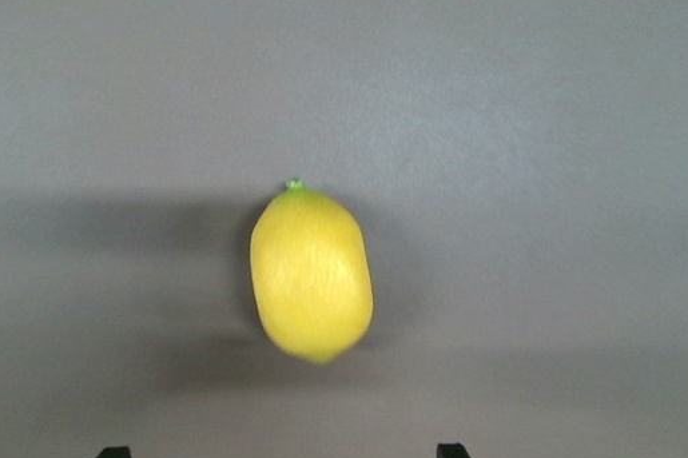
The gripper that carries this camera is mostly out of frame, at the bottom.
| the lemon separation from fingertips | 104 millimetres |
